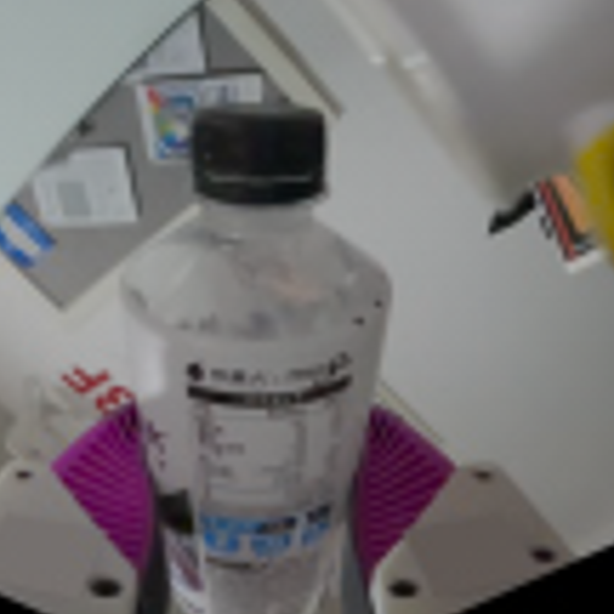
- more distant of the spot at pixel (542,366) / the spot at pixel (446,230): The spot at pixel (542,366)
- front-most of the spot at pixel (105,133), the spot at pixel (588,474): The spot at pixel (105,133)
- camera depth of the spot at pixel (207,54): 3ft
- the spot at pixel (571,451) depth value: 7ft
